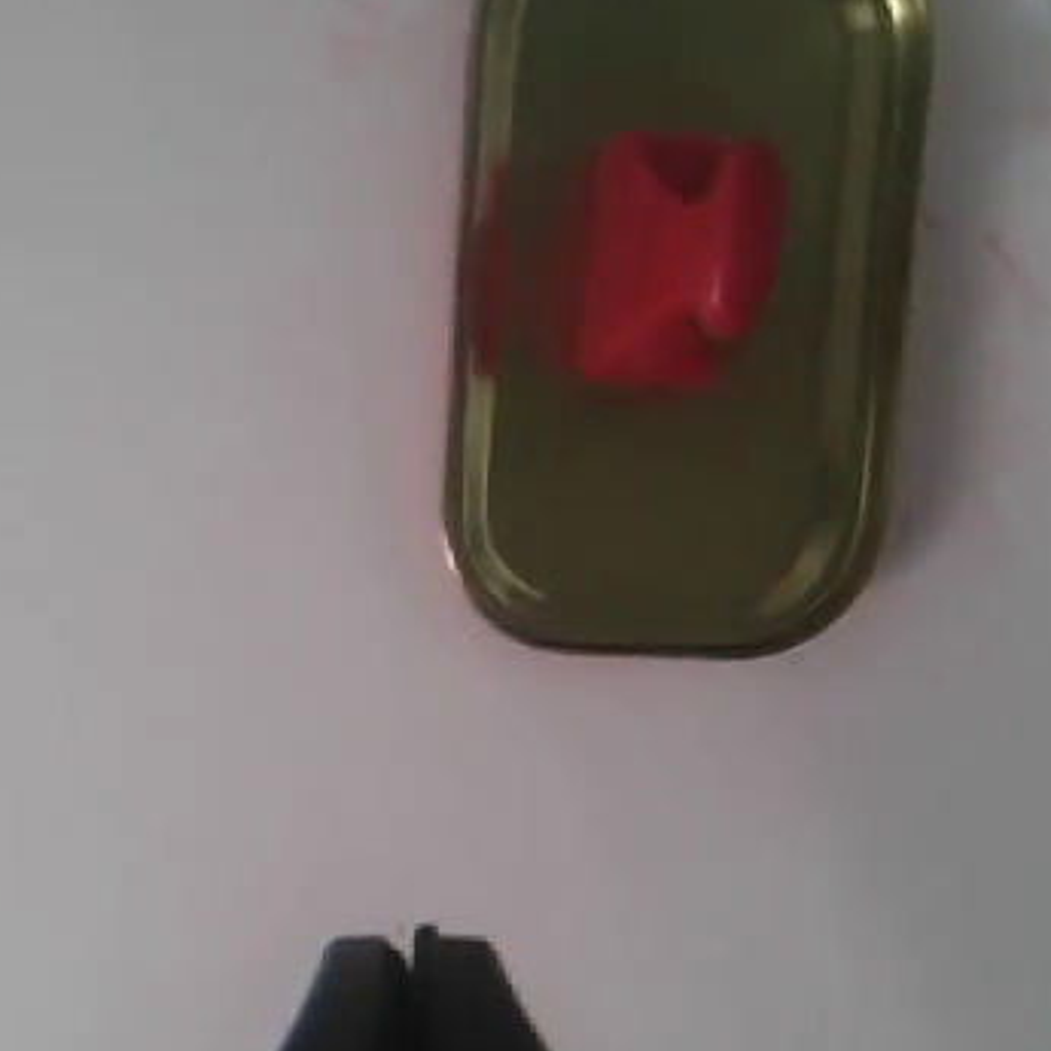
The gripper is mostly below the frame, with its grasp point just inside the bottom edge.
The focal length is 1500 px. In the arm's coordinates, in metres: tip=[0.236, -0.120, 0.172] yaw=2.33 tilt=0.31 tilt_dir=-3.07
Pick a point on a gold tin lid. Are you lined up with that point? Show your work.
Gold tin lid: pixel (665, 519)
Going straight down, the gripper lands at: (222, 716)
Gap right in the picture ≈ 0.084 m
Gap up in the picture ≈ 0.036 m
Picture right, in the arm's axes = (cos(yaw), sin(yaw)) = (cos(2.33), sin(2.33)) = (-0.688, 0.725)
Picture up, in the arm's axes = (-sin(yaw), cos(yaw)) = (-0.725, -0.688)
Move = gap right × picture right + gap up × picture up = 0.084 × (-0.688, 0.725) + 0.036 × (-0.725, -0.688) = (-0.084, 0.036) m
New position = tip + move = (0.236, -0.120) + (-0.084, 0.036) = (0.152, -0.084) m
Length of the move = √((-0.084)² + 0.036²) = 0.091 m
Lined up (within 0.02 m)? 0.091 ≥ 0.02, so no
